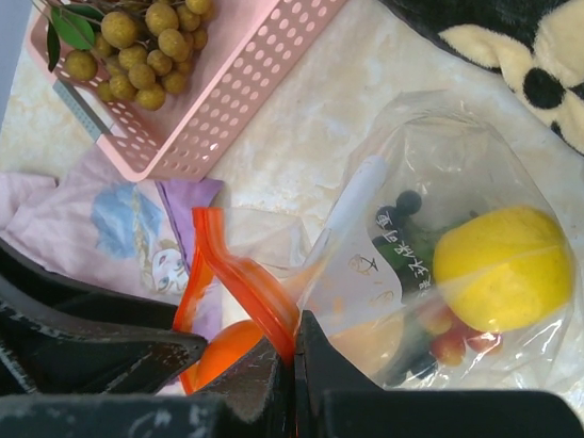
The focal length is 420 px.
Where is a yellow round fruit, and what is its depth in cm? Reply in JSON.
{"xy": [504, 264], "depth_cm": 24.3}
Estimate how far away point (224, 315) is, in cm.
41.6
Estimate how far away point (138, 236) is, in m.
0.441
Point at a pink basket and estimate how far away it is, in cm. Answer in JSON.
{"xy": [260, 35], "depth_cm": 31.5}
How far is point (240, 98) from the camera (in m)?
0.358
